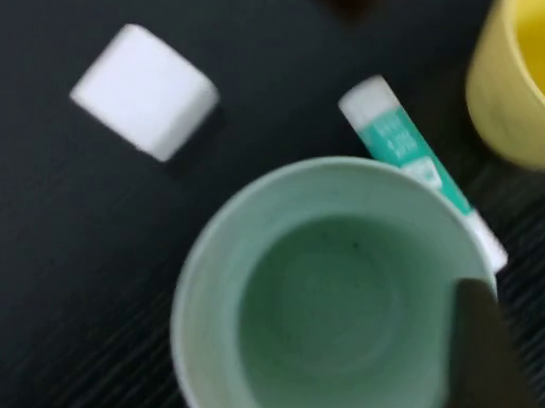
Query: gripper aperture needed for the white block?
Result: It's about 4.5 centimetres across.
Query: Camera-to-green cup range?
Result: It's 22.2 centimetres away.
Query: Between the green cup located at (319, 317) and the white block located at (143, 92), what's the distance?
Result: Straight line: 10.3 centimetres.
